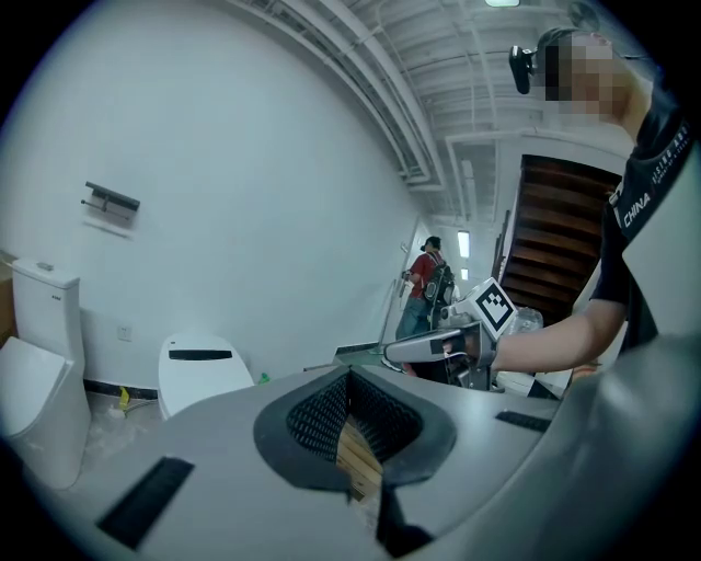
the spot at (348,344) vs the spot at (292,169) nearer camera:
the spot at (292,169)
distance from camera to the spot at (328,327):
1.53 metres
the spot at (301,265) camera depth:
1.19 metres
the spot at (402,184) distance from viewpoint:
1.95 metres
